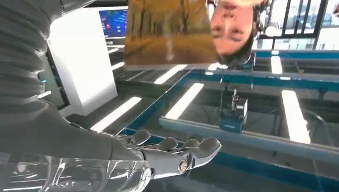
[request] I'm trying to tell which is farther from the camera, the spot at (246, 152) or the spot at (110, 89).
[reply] The spot at (110, 89), by depth.
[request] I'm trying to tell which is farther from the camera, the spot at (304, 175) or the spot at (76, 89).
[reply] The spot at (76, 89), by depth.
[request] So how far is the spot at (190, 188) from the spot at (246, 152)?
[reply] Approximately 0.80 m.
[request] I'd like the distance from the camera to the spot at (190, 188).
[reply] I'd say 1.99 m.
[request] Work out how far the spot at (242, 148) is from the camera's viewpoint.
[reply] Maybe 2.24 m.
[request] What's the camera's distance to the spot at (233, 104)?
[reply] Its depth is about 2.02 m.
